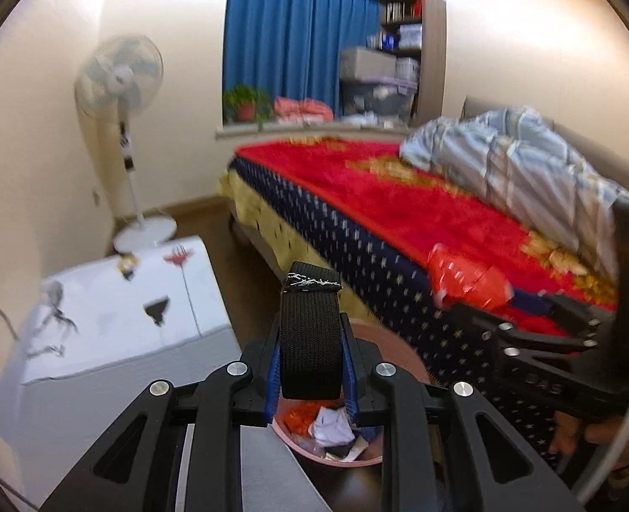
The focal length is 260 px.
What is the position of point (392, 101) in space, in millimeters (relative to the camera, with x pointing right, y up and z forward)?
(700, 1381, 1951)

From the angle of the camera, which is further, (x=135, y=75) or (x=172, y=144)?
(x=172, y=144)

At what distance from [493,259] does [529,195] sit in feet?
1.123

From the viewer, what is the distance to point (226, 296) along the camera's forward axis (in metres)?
0.972

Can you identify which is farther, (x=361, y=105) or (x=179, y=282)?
(x=361, y=105)

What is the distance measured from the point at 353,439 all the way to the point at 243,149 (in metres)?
1.090

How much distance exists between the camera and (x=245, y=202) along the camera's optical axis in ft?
2.906

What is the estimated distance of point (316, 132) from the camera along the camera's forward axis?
1709 millimetres

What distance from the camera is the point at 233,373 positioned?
0.243ft

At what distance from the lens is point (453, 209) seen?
1.720 ft

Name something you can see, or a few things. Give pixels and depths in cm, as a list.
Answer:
- pink trash bin (396, 351): 39.3 cm
- white box (115, 318): 37.2 cm
- black woven strap (310, 334): 9.9 cm

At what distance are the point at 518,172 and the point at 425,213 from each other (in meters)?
0.354

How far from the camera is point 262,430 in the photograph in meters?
0.254

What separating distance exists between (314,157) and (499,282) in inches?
30.50

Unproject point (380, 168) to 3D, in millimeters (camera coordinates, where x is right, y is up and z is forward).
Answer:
(213, 283, 789)

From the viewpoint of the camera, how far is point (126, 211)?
1.267 metres

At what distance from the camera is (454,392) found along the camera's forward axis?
62mm

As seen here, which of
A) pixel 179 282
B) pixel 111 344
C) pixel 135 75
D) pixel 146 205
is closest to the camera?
pixel 111 344
